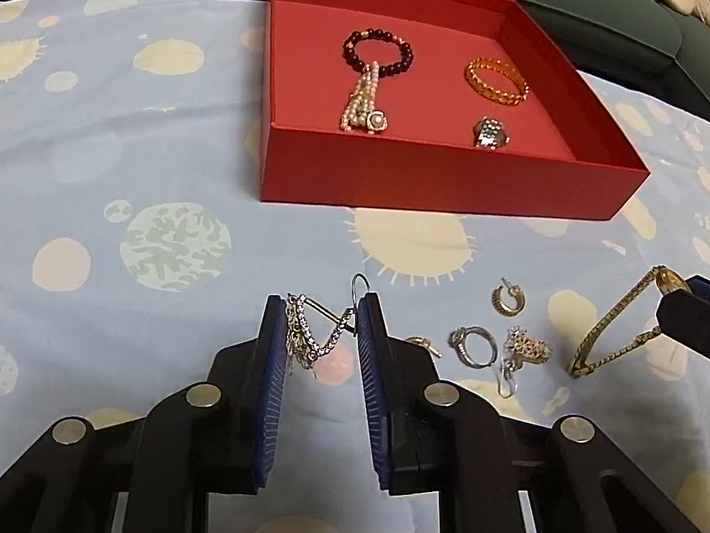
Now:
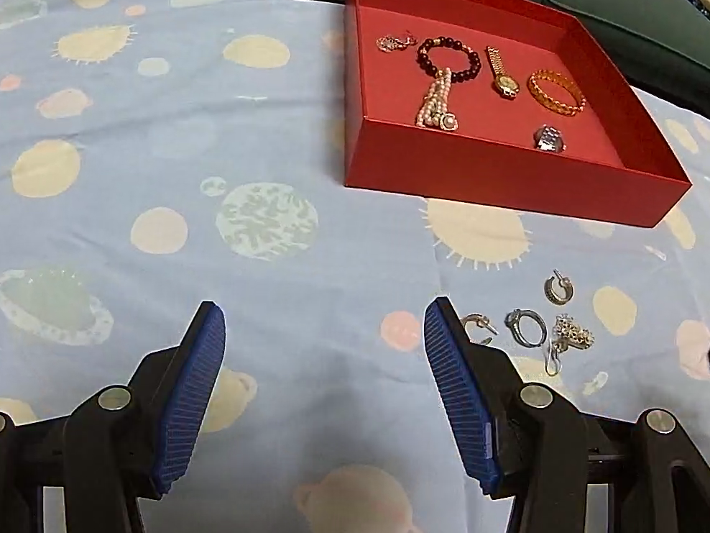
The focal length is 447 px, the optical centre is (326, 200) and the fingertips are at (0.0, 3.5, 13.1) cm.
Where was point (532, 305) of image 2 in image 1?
[479, 320]
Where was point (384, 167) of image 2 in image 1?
[302, 177]
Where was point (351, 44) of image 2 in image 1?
[267, 42]
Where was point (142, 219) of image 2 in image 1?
[44, 252]
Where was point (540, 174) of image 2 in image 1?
[482, 172]
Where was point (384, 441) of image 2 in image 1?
[318, 488]
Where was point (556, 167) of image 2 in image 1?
[499, 163]
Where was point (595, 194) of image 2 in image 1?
[544, 190]
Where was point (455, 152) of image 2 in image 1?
[384, 155]
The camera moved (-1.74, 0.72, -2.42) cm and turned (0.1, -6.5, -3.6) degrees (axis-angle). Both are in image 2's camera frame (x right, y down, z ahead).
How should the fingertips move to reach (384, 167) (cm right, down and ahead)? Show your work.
Same point in image 1: (302, 177)
Lens distortion: small
With the camera's turn undone = (302, 177) rotated by (-0.1, 6.5, 3.6) degrees = (354, 178)
Disparity in x = 354 − 384 = -30 px
Pixels from centre = 354 − 326 = 28 px
Depth = (focal length × move right − pixels from centre × move ahead) / disparity = (447 × (-1.74) − 28 × (-2.42)) / (-30) = (-777.78 − (-67.76)) / (-30) = -710.02 / (-30) = 23.7 cm
Right of the camera = (x − centre x) × depth / focal length = (384 − 326) × 23.7 / 447 = 3.1 cm
Down from the camera = (y − centre y) × depth / focal length = (167 − 200) × 23.7 / 447 = -1.7 cm
Offset = (right, down, depth) − fingertips = (3.1, -1.7, 23.7) − (0.0, 3.5, 13.1) = (3.1, -5.2, 10.6) cm
Would the fingertips close on that exact spot? no
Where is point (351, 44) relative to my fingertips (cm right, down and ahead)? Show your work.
Same point in image 1: (267, 42)
Lens distortion: too large to triangulate
Depth ≈ 29.6 cm
Right of the camera ≈ 1.7 cm
Down from the camera ≈ -10.8 cm
Offset = (right, down, depth) − fingertips = (1.7, -10.8, 29.6) − (0.0, 3.5, 13.1) = (1.7, -14.3, 16.5) cm
Would the fingertips close on that exact spot? no
